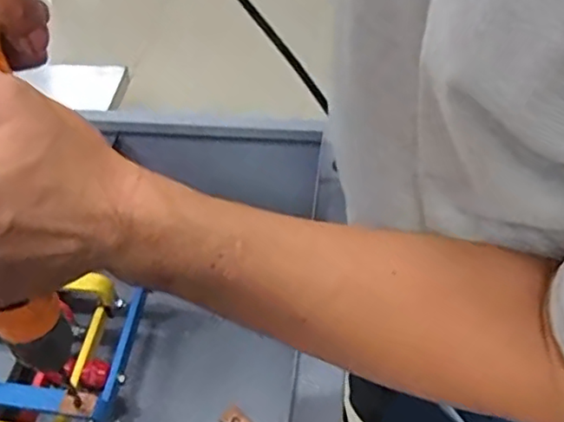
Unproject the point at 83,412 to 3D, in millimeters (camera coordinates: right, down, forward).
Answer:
(-160, 163, 469)

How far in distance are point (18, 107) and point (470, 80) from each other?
173 mm

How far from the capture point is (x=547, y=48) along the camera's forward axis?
7.43 inches

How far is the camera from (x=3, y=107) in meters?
0.247

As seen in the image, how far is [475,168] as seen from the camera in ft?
0.890

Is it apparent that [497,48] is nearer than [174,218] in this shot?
Yes

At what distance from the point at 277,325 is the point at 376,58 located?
0.135m

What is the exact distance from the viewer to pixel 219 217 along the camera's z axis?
0.282 metres

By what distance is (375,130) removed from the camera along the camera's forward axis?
34.2 cm

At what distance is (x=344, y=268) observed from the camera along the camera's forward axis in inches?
11.05

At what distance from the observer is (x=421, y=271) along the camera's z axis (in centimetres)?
28.6

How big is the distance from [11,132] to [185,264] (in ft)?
0.306

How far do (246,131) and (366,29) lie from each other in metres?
0.320

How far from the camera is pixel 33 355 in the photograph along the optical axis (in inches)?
15.34

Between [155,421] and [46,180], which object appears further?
[155,421]

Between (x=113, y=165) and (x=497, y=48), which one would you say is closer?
(x=497, y=48)

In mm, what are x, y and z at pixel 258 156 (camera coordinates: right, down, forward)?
(-33, -65, 776)

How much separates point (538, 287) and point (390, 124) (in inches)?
4.21

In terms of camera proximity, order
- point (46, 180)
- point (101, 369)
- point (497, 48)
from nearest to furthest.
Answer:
1. point (497, 48)
2. point (46, 180)
3. point (101, 369)

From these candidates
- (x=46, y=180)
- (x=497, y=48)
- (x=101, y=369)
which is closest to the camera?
(x=497, y=48)

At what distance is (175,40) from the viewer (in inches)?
89.92

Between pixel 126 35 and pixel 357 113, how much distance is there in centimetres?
200.7

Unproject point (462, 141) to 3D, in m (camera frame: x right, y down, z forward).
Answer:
(0.070, -0.026, 0.259)
